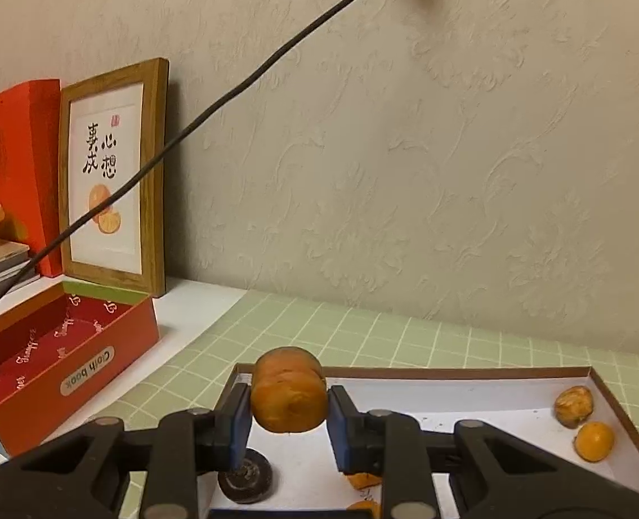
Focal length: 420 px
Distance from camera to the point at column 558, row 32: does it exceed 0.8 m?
No.
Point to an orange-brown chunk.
column 289, row 397
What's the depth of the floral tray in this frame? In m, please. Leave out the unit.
Not in frame.
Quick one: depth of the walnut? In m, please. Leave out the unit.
0.305
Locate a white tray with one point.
column 619, row 409
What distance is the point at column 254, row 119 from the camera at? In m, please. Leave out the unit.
0.540
